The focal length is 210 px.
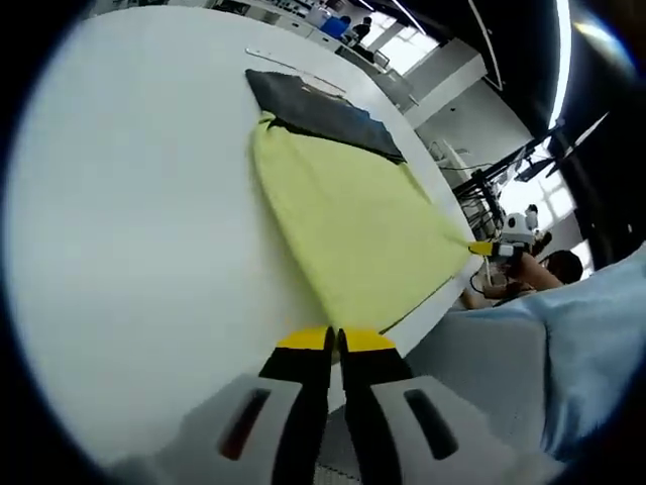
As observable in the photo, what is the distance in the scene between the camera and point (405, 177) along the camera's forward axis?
0.368 metres

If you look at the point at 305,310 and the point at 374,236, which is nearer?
the point at 305,310

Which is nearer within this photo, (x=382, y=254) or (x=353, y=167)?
(x=382, y=254)

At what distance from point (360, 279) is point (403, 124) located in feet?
2.426

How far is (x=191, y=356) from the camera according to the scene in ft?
0.291

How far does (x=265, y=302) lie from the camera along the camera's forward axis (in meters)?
0.136

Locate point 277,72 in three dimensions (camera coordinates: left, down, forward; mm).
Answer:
(107, -313, 304)

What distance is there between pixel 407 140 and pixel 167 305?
2.247 ft

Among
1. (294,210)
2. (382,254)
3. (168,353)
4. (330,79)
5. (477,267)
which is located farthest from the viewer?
(477,267)

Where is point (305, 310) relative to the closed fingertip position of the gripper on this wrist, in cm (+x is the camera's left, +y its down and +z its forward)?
(1.8, 0.4, 2.6)

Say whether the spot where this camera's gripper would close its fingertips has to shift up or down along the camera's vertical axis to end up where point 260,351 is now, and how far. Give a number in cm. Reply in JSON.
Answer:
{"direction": "down", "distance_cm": 2.3}

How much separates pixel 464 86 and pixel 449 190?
4.385 metres

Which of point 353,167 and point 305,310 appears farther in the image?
point 353,167

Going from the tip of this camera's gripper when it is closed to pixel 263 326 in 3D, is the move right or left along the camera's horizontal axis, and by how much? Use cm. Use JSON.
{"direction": "left", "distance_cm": 4.3}

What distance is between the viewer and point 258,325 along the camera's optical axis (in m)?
0.125

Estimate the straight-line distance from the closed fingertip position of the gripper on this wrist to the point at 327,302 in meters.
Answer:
0.026

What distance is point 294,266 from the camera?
0.162m

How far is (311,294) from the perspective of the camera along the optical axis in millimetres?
159

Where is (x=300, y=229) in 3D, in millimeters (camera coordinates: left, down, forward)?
(26, -6, 169)

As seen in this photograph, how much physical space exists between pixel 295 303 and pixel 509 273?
0.475m

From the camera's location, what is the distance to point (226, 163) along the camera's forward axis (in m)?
0.162

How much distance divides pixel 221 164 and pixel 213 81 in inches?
6.37

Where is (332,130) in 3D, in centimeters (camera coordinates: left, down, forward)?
(0.1, -15.9, 29.1)

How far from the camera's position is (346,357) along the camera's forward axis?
85 millimetres

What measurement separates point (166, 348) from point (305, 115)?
12.04 inches

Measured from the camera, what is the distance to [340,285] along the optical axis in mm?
161

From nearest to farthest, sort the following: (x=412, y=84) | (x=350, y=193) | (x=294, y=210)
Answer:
(x=294, y=210)
(x=350, y=193)
(x=412, y=84)
